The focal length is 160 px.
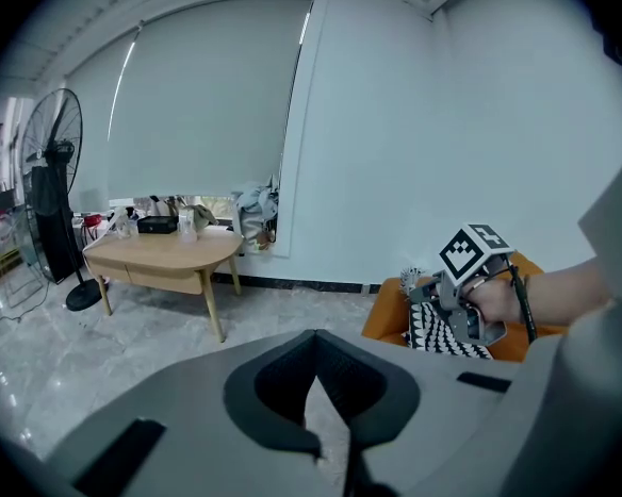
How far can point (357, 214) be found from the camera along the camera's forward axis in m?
1.036

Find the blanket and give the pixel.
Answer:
(437, 331)

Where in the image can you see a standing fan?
(58, 193)

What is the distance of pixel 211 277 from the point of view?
1139 millimetres

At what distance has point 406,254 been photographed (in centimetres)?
116.5

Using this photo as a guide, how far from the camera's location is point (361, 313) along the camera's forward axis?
1066 mm

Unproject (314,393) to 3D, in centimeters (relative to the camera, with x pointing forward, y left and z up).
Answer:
(55.0, -1.6, -62.5)

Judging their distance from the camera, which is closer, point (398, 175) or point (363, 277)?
point (398, 175)

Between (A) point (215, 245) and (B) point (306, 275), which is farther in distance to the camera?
(B) point (306, 275)

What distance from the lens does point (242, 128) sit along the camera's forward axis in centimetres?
90.4

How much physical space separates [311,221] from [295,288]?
0.534 metres

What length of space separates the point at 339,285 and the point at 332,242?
380mm

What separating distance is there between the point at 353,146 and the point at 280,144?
0.462m

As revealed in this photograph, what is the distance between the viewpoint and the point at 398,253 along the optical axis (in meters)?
1.163

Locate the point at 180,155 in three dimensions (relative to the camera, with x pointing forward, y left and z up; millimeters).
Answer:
(945, 1006, 723)

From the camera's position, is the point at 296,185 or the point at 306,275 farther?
the point at 306,275

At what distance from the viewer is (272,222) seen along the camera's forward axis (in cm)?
102.1

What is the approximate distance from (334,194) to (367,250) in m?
0.475

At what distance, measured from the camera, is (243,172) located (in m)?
1.023
